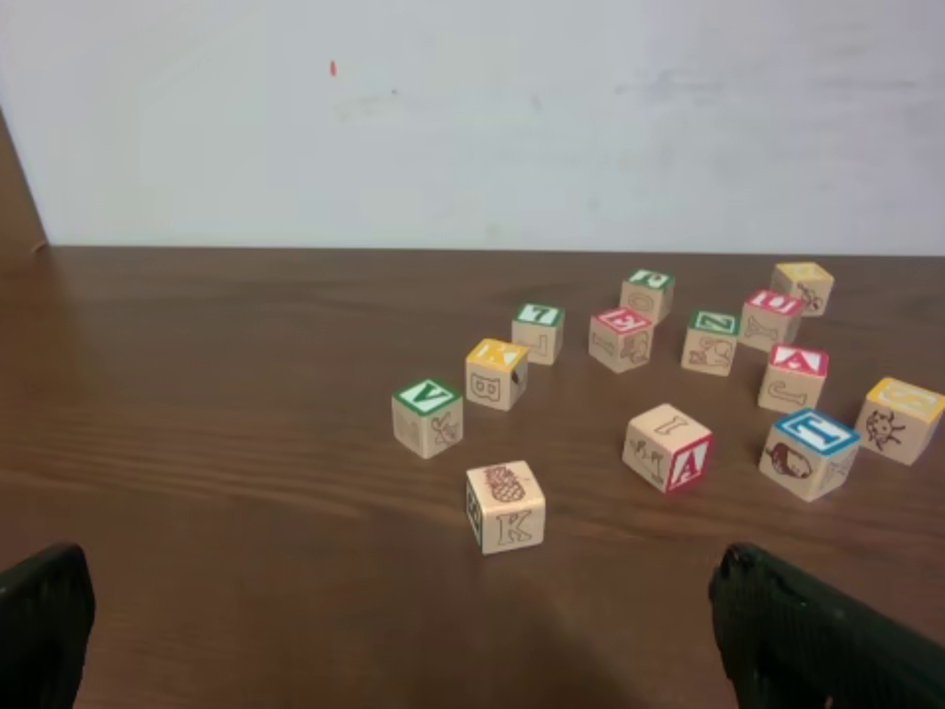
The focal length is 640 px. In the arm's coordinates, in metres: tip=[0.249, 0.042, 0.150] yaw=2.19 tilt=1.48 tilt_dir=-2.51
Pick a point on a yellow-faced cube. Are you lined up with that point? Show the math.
Yellow-faced cube: pixel (900, 414)
Where the gripper would land if it went straight down: below the image
Gap right in the image ≈ 0.254 m
Gap up in the image ≈ 0.202 m
Image right, in the arm's axes = (cos(yaw), sin(yaw)) = (cos(2.19), sin(2.19)) = (-0.580, 0.814)
Image up, in the arm's axes = (-sin(yaw), cos(yaw)) = (-0.814, -0.580)
Move = gap right × image right + gap up × image up = 0.254 × (-0.580, 0.814) + 0.202 × (-0.814, -0.580) = (-0.312, 0.090) m
New position = tip + move = (0.249, 0.042) + (-0.312, 0.090) = (-0.063, 0.132) m
Distance to move = √((-0.312)² + 0.090²) = 0.325 m
Lined up (within 0.02 m)? 0.325 ≥ 0.02, so no
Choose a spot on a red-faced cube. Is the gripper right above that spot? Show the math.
Red-faced cube: pixel (670, 440)
Where the gripper would land if it went straight down: below the image
Gap right in the image ≈ 0.130 m
Gap up in the image ≈ 0.188 m
Image right, in the arm's axes = (cos(yaw), sin(yaw)) = (cos(2.19), sin(2.19)) = (-0.580, 0.814)
Image up, in the arm's axes = (-sin(yaw), cos(yaw)) = (-0.814, -0.580)
Move = gap right × image right + gap up × image up = 0.130 × (-0.580, 0.814) + 0.188 × (-0.814, -0.580) = (-0.228, -0.003) m
New position = tip + move = (0.249, 0.042) + (-0.228, -0.003) = (0.021, 0.039) m
Distance to move = √((-0.228)² + (-0.003)²) = 0.228 m
Lined up (within 0.02 m)? 0.228 ≥ 0.02, so no
